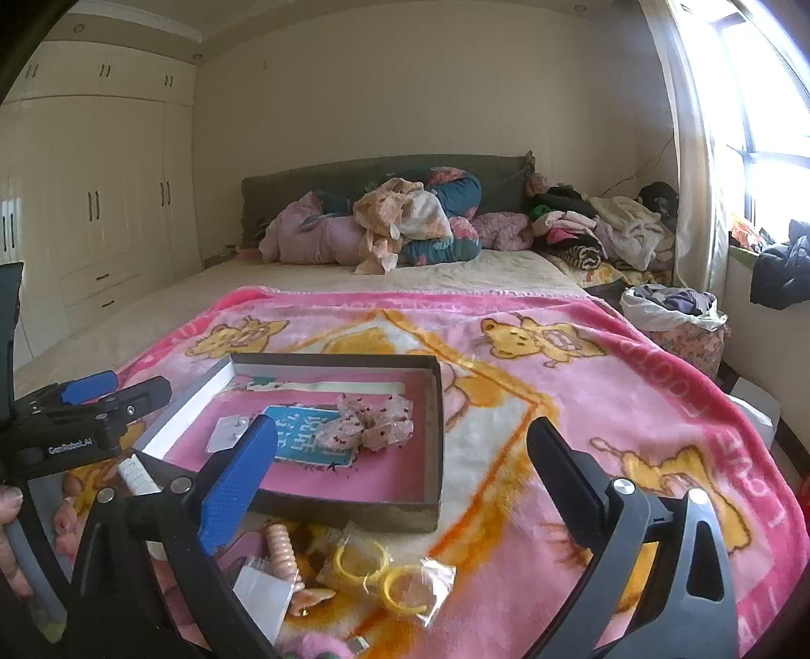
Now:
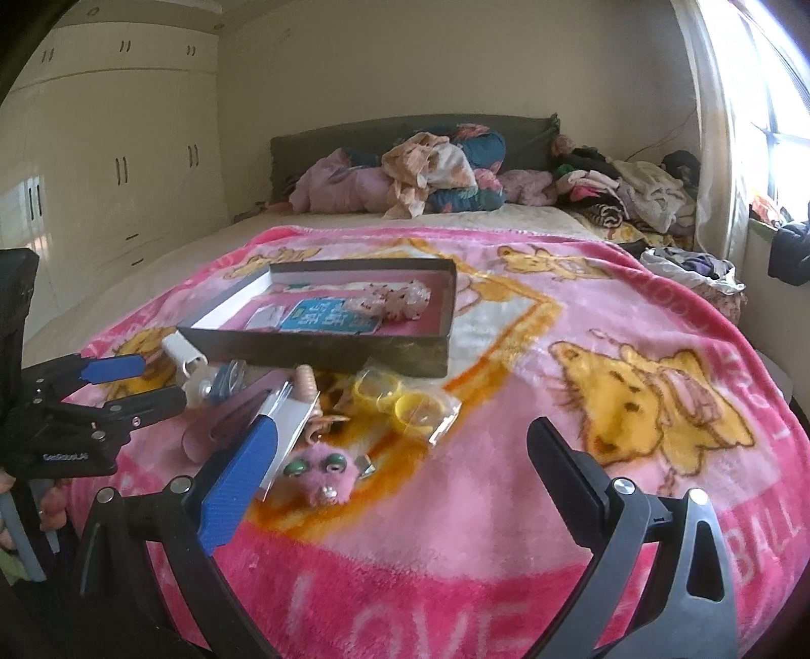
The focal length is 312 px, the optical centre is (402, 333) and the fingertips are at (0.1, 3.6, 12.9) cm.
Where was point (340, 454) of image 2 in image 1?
[333, 650]
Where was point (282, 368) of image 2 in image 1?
[254, 527]
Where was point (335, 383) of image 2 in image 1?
[314, 542]
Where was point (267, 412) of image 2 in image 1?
[245, 590]
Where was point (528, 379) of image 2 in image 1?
[528, 530]
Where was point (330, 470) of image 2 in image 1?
out of view
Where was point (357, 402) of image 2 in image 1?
[342, 578]
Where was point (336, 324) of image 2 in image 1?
[307, 450]
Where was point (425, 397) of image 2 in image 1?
[416, 573]
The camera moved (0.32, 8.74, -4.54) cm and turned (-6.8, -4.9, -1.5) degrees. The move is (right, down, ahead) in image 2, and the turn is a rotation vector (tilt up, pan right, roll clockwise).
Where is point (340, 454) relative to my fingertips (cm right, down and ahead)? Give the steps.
Same point in image 1: (333, 650)
Lens distortion: too large to triangulate
Depth by eye ≈ 16.0 cm
Right of the camera ≈ -3.4 cm
Down from the camera ≈ 6.7 cm
From the fingertips = (right, down, depth) - fingertips = (-3.4, 6.7, 16.0) - (0.1, 3.6, 12.9) = (-3.5, 3.1, 3.1) cm
Between the fingers? no
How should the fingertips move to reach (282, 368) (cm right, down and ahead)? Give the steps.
Same point in image 1: (254, 527)
Lens distortion: too large to triangulate
Depth by eye ≈ 27.6 cm
Right of the camera ≈ -11.2 cm
Down from the camera ≈ 3.3 cm
From the fingertips = (right, down, depth) - fingertips = (-11.2, 3.3, 27.6) - (0.1, 3.6, 12.9) = (-11.3, -0.3, 14.7) cm
Between the fingers? no
